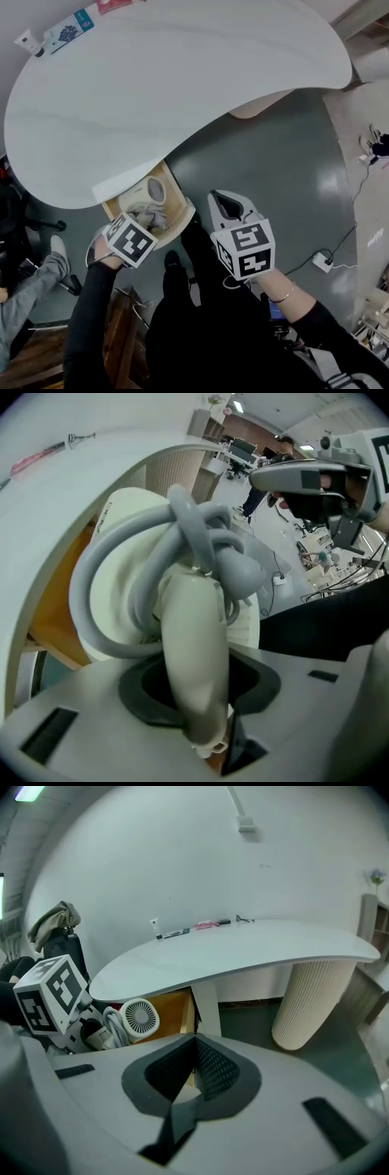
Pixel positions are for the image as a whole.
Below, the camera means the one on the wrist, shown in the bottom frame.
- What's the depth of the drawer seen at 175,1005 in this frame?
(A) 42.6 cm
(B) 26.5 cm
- A
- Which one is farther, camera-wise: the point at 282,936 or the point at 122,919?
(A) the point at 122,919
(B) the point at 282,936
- A
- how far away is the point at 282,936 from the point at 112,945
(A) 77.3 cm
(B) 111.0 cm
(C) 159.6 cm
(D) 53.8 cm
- B
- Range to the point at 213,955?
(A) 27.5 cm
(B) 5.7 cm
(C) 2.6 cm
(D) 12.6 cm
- A
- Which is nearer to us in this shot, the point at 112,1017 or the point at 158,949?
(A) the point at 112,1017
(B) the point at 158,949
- A
